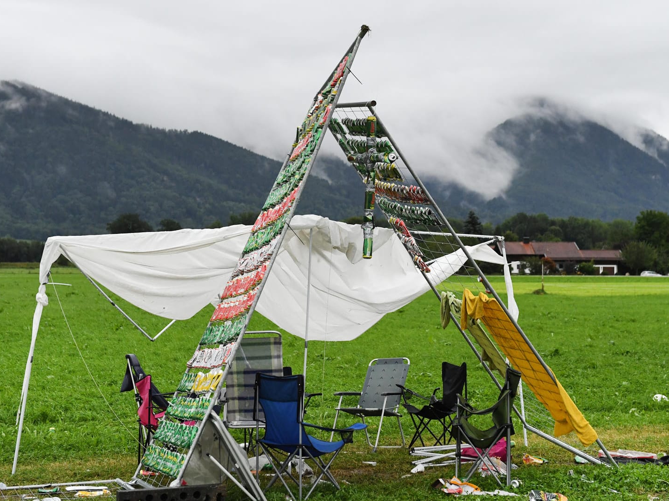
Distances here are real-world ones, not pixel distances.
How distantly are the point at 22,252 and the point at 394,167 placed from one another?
6713 centimetres

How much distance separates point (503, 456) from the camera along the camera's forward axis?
6.54 metres

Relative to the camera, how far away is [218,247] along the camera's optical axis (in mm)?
7362

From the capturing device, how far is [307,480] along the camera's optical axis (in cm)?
594

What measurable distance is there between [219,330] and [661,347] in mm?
12050

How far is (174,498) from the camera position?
4.60 m

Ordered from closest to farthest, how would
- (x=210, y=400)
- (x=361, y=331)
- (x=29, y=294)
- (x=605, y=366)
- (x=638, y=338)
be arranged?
(x=210, y=400), (x=361, y=331), (x=605, y=366), (x=638, y=338), (x=29, y=294)

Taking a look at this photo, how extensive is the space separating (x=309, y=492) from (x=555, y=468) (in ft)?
7.06

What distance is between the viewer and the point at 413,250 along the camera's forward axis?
7.06 metres

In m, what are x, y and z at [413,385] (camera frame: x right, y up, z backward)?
(1.13, -1.94, -10.78)

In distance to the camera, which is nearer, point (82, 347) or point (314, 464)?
point (314, 464)

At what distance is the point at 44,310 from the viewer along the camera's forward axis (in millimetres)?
21498

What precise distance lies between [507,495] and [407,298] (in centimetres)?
310

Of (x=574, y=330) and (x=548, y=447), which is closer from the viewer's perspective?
(x=548, y=447)

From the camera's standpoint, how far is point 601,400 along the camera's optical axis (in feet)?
32.5

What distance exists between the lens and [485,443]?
575 centimetres

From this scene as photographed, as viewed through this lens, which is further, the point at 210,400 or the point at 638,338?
the point at 638,338

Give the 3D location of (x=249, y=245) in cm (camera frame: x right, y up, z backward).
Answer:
(-67, 4, -597)

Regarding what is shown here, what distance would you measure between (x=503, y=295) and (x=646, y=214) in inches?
2253

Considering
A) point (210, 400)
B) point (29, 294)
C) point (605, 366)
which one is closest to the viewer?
point (210, 400)

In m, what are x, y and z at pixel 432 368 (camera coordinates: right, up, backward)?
(1.63, -1.97, -12.50)

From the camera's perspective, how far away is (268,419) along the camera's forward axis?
535cm

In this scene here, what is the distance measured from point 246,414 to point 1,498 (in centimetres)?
199
